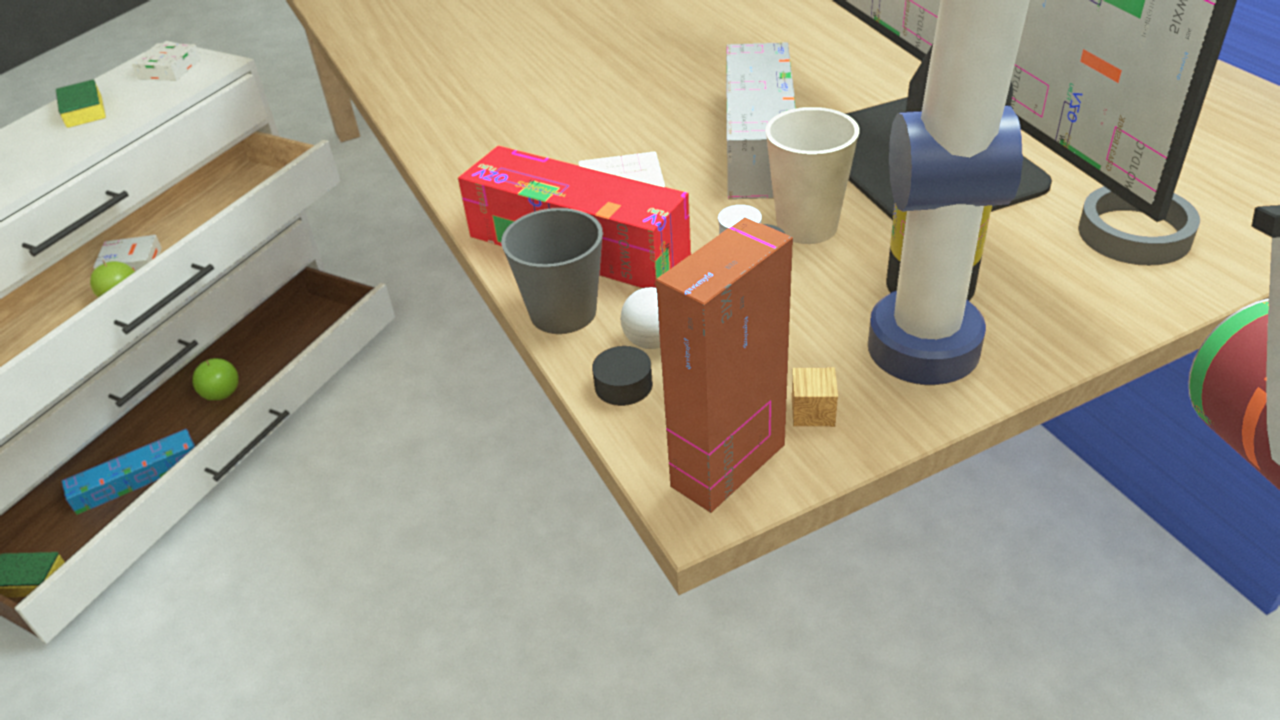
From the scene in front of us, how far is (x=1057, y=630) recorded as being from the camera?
1.386m

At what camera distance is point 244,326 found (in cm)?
192.5

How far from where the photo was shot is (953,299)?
75.9 centimetres

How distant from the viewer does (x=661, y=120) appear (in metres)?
1.139

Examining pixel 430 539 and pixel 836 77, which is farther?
pixel 430 539

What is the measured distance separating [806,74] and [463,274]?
41.99 inches

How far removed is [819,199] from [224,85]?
3.946 feet

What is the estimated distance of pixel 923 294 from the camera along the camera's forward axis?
75.8cm

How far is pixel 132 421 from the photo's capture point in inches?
69.08

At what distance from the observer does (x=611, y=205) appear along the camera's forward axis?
35.11 inches

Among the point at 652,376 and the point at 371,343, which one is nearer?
the point at 652,376

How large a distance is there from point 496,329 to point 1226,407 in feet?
5.547

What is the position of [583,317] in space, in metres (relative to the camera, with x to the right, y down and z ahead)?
(-0.048, -0.036, 0.866)

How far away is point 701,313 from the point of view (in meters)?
0.595

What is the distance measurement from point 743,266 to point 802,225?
33.5cm

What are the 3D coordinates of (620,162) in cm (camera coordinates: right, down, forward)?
(-2.0, -19.8, 102.2)

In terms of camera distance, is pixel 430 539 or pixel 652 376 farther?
pixel 430 539

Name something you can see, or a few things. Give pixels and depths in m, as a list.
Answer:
- cube [814, 397]: 0.750 m
